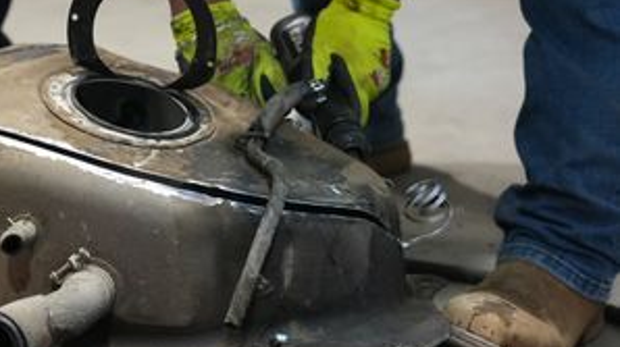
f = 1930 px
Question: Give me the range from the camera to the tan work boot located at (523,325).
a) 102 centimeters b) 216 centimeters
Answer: b

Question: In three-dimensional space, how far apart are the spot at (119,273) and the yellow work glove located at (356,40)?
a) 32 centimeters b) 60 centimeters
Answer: b

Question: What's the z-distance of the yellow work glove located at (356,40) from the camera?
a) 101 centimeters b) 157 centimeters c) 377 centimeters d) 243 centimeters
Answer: d

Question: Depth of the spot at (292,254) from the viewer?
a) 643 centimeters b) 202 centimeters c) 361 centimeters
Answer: b

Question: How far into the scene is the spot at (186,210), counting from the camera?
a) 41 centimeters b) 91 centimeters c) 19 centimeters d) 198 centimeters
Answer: d

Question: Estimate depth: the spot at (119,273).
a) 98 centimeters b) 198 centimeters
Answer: b

